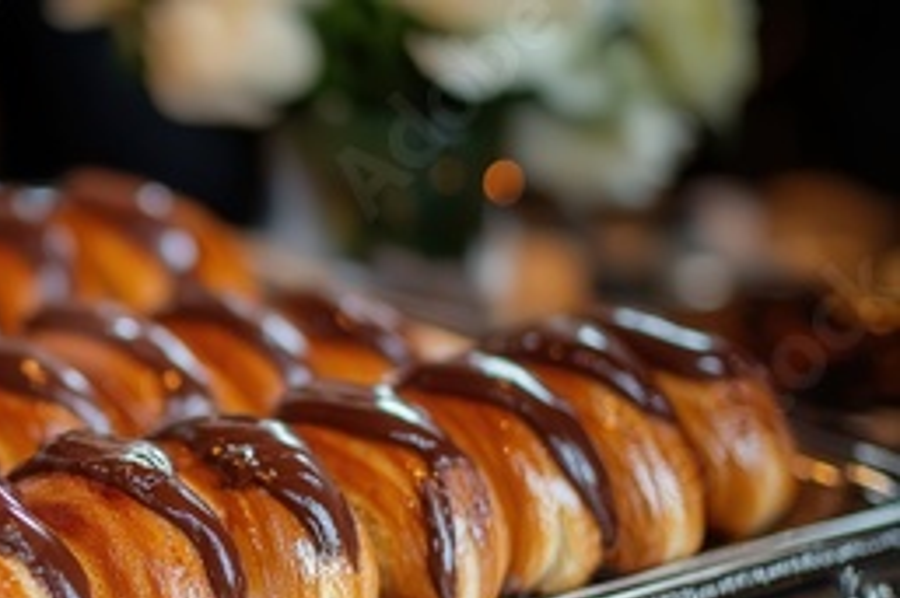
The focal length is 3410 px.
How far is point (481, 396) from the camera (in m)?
1.112
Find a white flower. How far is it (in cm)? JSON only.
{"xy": [600, 152], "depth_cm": 149.6}
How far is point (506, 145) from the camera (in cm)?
150.9
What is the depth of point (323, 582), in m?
1.003
